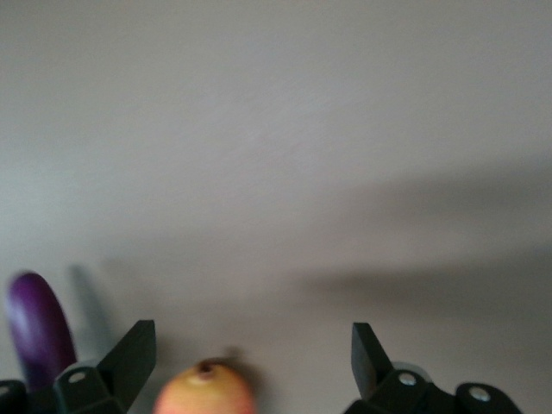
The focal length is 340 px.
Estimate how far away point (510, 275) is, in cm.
21.2
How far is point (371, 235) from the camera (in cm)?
23.6
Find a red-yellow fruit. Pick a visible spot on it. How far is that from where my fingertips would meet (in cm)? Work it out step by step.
Where the fingertips would meet: pixel (256, 329), depth ≈ 16.4 cm
Red-yellow fruit: pixel (210, 388), depth ≈ 24.7 cm
Ahead = object depth − fingertip depth = 24.7 − 16.4 = 8.3 cm
Right of the fingertips ≈ -4.0 cm
Down from the fingertips ≈ 7.4 cm
Distance = √(ahead² + right² + down²) = √(8.3² + (-4.0)² + 7.4²) = 11.8 cm
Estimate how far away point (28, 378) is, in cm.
22.7
